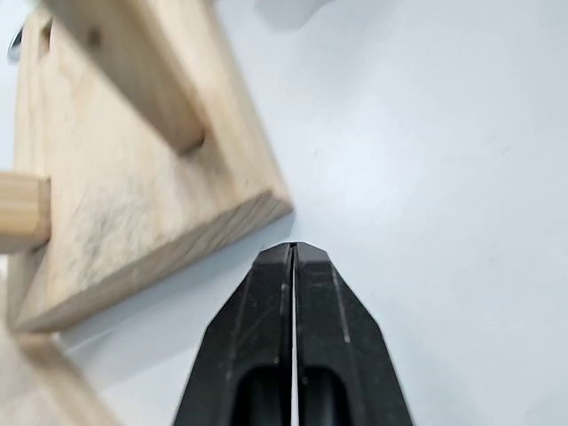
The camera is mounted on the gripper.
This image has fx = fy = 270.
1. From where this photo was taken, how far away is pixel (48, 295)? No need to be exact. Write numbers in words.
Fourteen centimetres.
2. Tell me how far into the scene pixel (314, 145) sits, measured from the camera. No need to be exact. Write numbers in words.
Thirteen centimetres.
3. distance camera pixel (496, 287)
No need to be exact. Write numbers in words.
Nine centimetres.
